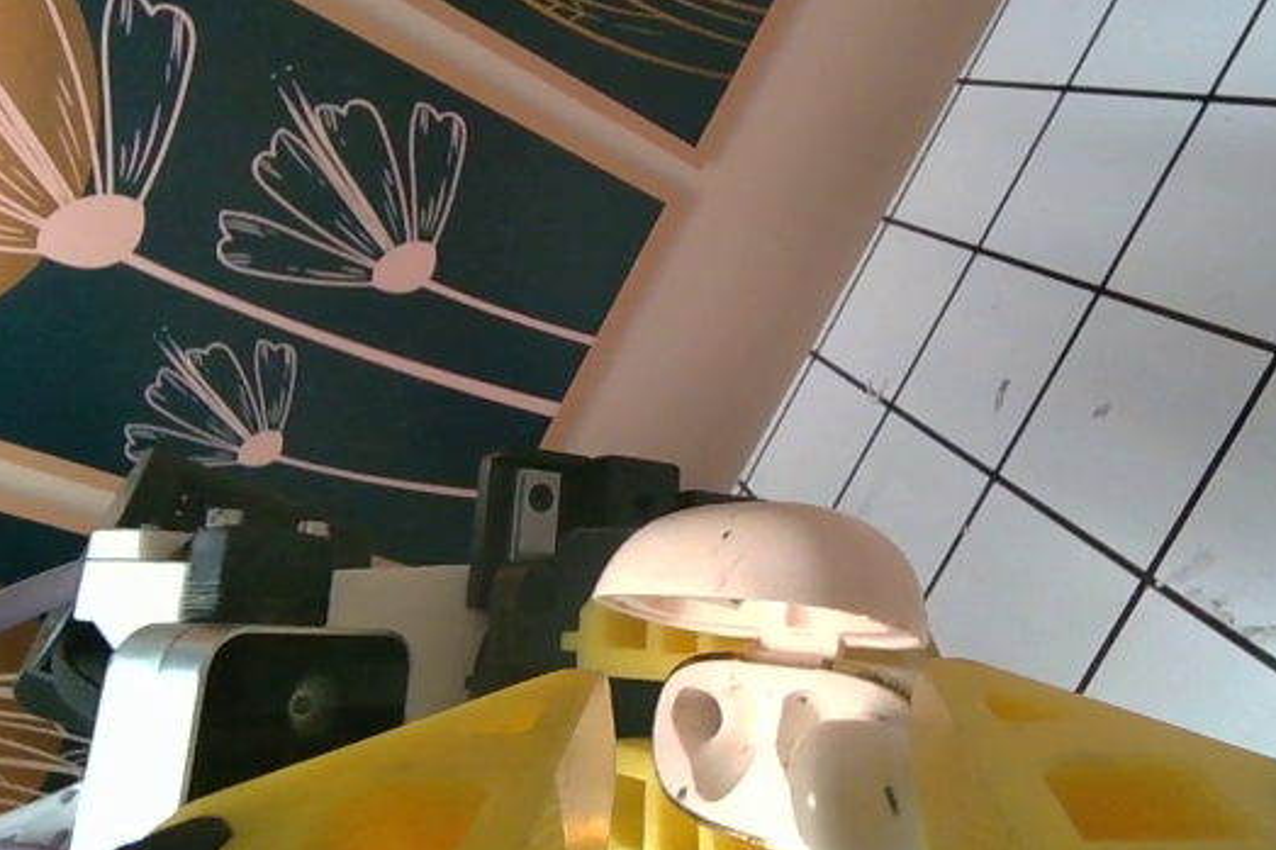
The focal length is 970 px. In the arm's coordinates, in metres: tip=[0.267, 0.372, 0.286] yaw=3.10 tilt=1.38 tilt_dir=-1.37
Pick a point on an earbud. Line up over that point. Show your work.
Earbud: at (853, 792)
Going straight down, the gripper lands at: (841, 741)
Gap right in the picture ≈ -0.001 m
Gap up in the picture ≈ -0.005 m
Picture right, in the arm's axes = (cos(yaw), sin(yaw)) = (cos(3.10), sin(3.10)) = (-0.999, 0.042)
Picture up, in the arm's axes = (-sin(yaw), cos(yaw)) = (-0.042, -0.999)
Move = gap right · picture right + gap up · picture up = -0.001 · (-0.999, 0.042) + (-0.005) · (-0.042, -0.999) = (0.001, 0.005) m
Goal = tip + move = (0.267, 0.372) + (0.001, 0.005) = (0.268, 0.377) m
Distance to move = √(0.001² + 0.005²) = 0.005 m
Lined up already (within 0.02 m)? 0.005 < 0.02, so yes
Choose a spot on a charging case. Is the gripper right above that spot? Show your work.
Charging case: at (812, 585)
Going straight down, the gripper lands at: (841, 741)
Gap right in the picture ≈ 0.001 m
Gap up in the picture ≈ 0.015 m
Picture right, in the arm's axes = (cos(yaw), sin(yaw)) = (cos(3.10), sin(3.10)) = (-0.999, 0.042)
Picture up, in the arm's axes = (-sin(yaw), cos(yaw)) = (-0.042, -0.999)
Move = gap right · picture right + gap up · picture up = 0.001 · (-0.999, 0.042) + 0.015 · (-0.042, -0.999) = (-0.002, -0.015) m
Goal = tip + move = (0.267, 0.372) + (-0.002, -0.015) = (0.265, 0.357) m
Distance to move = √((-0.002)² + (-0.015)²) = 0.015 m
Lined up (within 0.02 m)? 0.015 < 0.02, so yes
